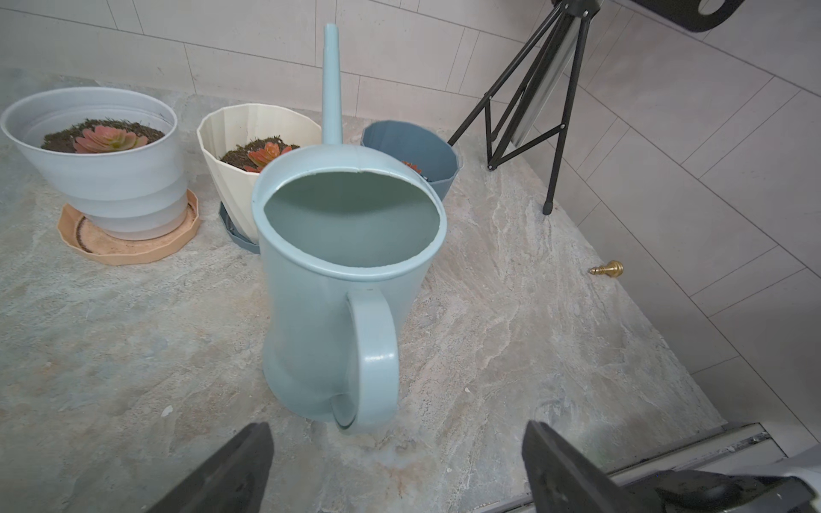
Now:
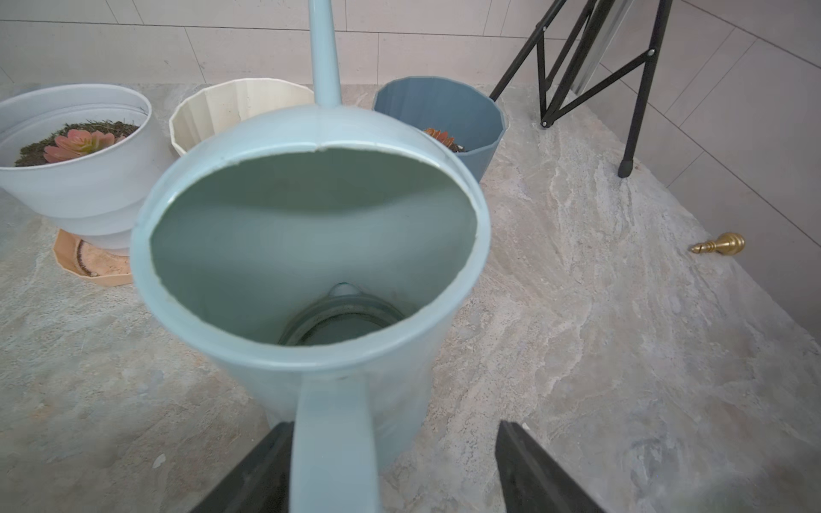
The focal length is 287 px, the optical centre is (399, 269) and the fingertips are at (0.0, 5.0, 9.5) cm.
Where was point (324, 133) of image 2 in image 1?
[362, 162]
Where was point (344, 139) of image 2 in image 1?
[372, 167]
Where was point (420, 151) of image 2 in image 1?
[412, 177]
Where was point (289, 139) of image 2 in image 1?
[344, 164]
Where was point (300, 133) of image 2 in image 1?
[349, 161]
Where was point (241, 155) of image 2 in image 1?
[318, 170]
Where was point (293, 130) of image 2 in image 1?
[345, 158]
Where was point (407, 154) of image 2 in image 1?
[405, 179]
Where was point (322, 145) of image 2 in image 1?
[361, 169]
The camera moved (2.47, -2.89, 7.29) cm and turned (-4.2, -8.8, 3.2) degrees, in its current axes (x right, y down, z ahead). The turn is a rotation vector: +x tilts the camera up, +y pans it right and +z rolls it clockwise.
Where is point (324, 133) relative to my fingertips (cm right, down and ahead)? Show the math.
Match in image 1: (362, 162)
Lens distortion: small
With the camera's turn undone = (362, 162) rotated by (4.2, 8.8, -3.2) degrees = (399, 140)
Shift in x = 399 - 324 = 75 px
Pixels from centre = 399 - 399 = 0 px
Depth = (focal length × move right - pixels from centre × move ahead) / shift = (287 × 2.47 - 0 × 7.29) / 75 = (708.89 - 0) / 75 = 708.89 / 75 = 9.5 cm
Right of the camera ≈ -2.5 cm
Down from the camera ≈ -4.2 cm
Offset = (right, down, depth) - fingertips = (-2.5, -4.2, 9.5) - (0.0, 5.0, 9.5) = (-2.5, -9.2, 0.0) cm
Would closing now pinch that exact spot? no
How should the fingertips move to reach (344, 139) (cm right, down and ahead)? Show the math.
Match in image 1: (372, 167)
Lens distortion: small
With the camera's turn undone = (372, 167) rotated by (4.2, 8.8, -3.2) degrees = (410, 144)
Shift in x = 410 - 344 = 66 px
Pixels from centre = 410 - 399 = 11 px
Depth = (focal length × move right - pixels from centre × move ahead) / shift = (287 × 2.47 - 11 × 7.29) / 66 = (708.89 - 80.19) / 66 = 628.7 / 66 = 9.5 cm
Right of the camera ≈ -1.8 cm
Down from the camera ≈ -4.1 cm
Offset = (right, down, depth) - fingertips = (-1.8, -4.1, 9.5) - (0.0, 5.0, 9.5) = (-1.8, -9.1, 0.0) cm
Would closing now pinch that exact spot? no
